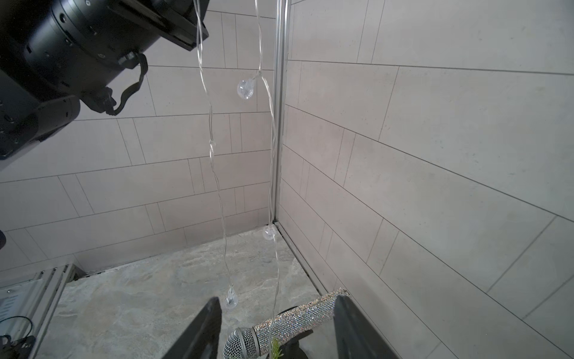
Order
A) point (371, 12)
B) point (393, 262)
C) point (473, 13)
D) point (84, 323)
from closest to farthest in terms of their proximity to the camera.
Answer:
point (473, 13), point (371, 12), point (393, 262), point (84, 323)

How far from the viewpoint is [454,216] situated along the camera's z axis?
0.947 feet

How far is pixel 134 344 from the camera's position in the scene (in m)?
0.50

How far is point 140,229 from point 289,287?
565mm

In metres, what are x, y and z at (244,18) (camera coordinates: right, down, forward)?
(-0.093, -0.448, 0.560)

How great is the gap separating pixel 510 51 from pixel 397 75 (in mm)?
125

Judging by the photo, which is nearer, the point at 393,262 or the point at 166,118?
the point at 393,262

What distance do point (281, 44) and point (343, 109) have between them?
1.059 ft

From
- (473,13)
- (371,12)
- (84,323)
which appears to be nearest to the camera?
(473,13)

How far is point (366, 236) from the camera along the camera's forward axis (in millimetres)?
452

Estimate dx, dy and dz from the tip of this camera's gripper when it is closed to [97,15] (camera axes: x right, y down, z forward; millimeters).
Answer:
(-154, -190, 76)

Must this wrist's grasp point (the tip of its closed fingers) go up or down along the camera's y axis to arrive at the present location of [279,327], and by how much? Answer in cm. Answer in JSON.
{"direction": "down", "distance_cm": 14.7}

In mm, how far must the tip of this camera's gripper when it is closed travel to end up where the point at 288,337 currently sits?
269

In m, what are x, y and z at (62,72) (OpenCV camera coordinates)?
(-0.211, -0.108, 0.196)

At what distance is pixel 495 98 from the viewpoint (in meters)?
0.23

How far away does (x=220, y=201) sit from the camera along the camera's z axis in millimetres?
801

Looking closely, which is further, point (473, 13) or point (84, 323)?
point (84, 323)

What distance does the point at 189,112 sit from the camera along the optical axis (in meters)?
0.61

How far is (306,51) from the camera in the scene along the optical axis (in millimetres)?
514

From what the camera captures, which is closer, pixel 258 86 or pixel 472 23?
pixel 472 23

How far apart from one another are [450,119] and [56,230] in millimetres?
1011

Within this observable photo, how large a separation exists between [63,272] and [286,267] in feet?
2.44

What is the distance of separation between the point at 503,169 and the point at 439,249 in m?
0.14

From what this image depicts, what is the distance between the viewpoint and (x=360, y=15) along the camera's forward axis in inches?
14.02

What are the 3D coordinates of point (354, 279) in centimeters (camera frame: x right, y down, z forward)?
(19.4, 21.3, 51.1)

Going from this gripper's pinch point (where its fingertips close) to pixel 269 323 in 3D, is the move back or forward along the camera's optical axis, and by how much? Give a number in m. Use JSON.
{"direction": "forward", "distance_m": 0.222}

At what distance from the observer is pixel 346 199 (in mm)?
485
